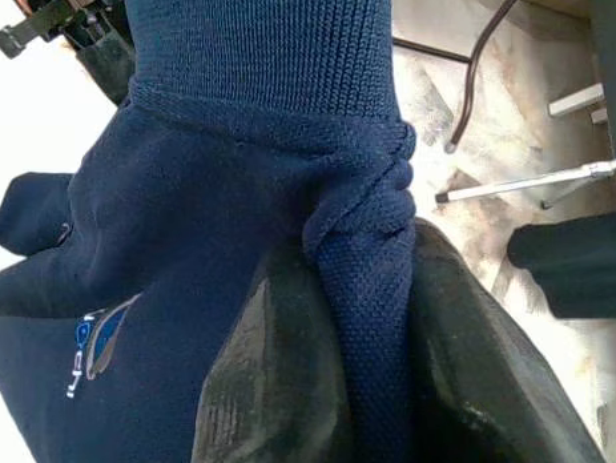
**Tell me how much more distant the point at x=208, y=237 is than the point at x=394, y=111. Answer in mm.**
38 millimetres

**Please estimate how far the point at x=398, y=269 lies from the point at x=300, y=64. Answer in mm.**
38 millimetres

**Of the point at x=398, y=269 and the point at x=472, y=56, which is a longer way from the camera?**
the point at x=472, y=56

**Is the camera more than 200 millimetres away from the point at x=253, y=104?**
no

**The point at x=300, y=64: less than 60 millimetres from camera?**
no

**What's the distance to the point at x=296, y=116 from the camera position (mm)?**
85 millimetres

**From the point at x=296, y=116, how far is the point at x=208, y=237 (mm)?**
45 millimetres

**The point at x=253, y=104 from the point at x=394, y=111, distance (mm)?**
26 millimetres

